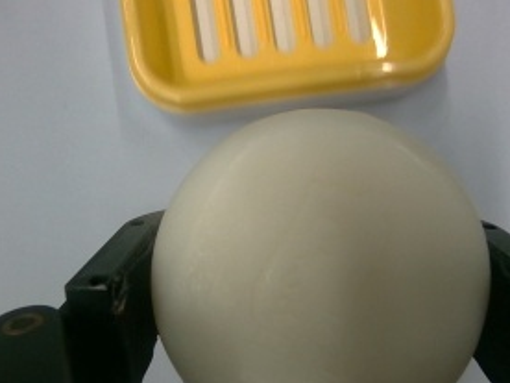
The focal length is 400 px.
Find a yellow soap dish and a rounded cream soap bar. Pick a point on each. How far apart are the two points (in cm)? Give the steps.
Yellow soap dish: at (281, 54), depth ≈ 18.3 cm
Rounded cream soap bar: at (318, 284), depth ≈ 6.0 cm
Difference in the image plane ≈ 8.5 cm
Depth difference = 18.3 - 6.0 = 12.3 cm
Distance = √(difference in the image plane² + depth difference²) = √(8.5² + 12.3²) = 15.0 cm
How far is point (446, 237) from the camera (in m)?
0.06
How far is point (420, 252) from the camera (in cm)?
6.1
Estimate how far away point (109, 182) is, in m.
0.19
